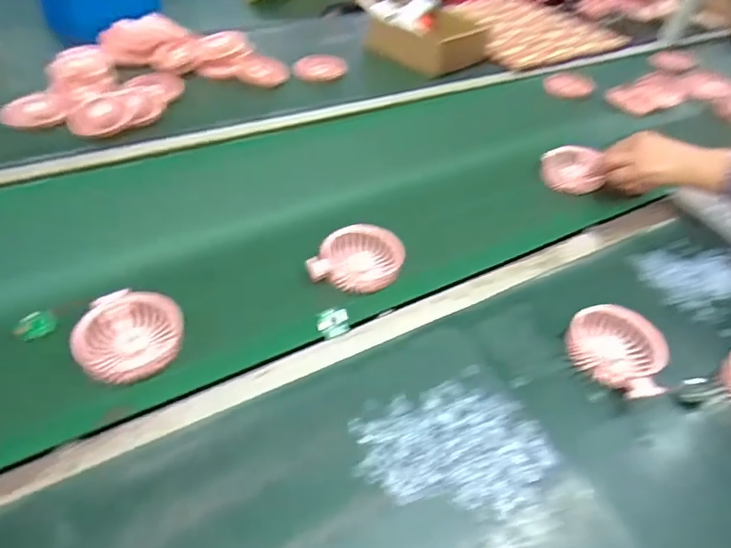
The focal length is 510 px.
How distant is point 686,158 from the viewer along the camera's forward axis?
2.226ft

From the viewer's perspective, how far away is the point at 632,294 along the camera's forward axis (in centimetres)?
61.7

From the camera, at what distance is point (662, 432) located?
49.3cm

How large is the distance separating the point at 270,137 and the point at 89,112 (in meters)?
0.264

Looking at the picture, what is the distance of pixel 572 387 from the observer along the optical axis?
510mm

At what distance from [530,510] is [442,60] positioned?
813 millimetres

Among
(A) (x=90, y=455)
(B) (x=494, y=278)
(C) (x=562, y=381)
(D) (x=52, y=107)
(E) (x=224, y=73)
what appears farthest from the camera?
(E) (x=224, y=73)

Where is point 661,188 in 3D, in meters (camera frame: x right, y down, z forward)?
(0.422, -0.122, 0.725)

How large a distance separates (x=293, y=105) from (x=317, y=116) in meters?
0.059

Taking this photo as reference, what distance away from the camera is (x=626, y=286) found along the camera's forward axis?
2.047 feet

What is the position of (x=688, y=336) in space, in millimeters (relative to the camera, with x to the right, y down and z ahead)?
(380, 74, 598)

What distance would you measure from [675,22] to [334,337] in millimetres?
1232

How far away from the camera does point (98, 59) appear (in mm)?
852

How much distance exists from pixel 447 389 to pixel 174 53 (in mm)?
749

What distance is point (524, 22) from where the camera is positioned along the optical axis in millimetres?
1173

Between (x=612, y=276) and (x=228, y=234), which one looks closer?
(x=612, y=276)

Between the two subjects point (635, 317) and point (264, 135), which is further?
point (264, 135)

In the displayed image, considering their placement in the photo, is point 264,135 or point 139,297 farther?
point 264,135

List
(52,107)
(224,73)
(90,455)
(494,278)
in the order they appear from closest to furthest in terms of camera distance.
(90,455)
(494,278)
(52,107)
(224,73)

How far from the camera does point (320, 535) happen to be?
1.344ft

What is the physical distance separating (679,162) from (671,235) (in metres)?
0.100

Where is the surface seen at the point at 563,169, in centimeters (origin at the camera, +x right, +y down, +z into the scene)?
(29.4, -15.5, 75.5)

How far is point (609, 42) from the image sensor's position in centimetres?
121.2
